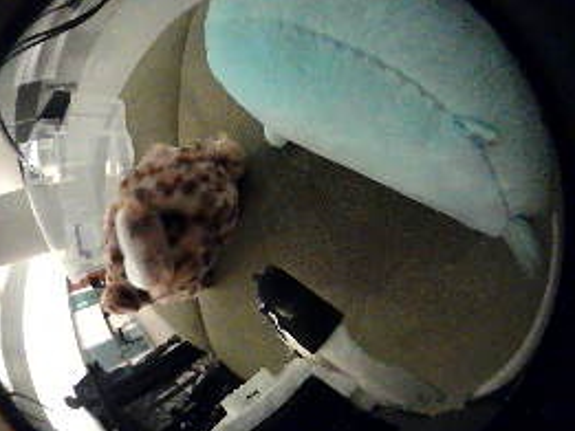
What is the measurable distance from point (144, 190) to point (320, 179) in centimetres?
9.4

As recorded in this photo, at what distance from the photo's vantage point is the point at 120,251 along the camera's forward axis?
0.049 metres

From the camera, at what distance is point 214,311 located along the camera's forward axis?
0.173 m

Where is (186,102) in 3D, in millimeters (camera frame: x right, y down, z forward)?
(-111, -135, 146)

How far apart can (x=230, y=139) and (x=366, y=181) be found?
0.273 feet

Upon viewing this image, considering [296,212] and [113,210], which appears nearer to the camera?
[113,210]

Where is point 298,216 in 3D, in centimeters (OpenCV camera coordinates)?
(0.8, 0.1, 11.2)

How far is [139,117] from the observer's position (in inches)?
7.83

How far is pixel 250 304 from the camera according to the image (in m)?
0.143

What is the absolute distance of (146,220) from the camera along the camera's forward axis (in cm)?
4.0

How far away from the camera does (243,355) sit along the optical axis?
0.167 meters

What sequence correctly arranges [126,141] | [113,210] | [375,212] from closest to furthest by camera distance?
1. [113,210]
2. [375,212]
3. [126,141]

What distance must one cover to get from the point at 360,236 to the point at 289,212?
4.8 cm

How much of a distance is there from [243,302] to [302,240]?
0.093 m

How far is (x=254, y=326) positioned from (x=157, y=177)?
0.529 feet

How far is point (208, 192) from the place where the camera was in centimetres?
7.1

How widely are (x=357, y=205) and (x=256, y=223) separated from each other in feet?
0.239

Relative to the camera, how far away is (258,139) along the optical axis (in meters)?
0.116

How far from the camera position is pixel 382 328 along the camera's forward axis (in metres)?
0.096

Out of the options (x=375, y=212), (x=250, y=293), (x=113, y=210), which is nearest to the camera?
(x=113, y=210)

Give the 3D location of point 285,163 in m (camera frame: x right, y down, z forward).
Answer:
(-0.001, -0.035, 0.110)

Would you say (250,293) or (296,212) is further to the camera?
(250,293)

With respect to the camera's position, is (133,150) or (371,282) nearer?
(371,282)
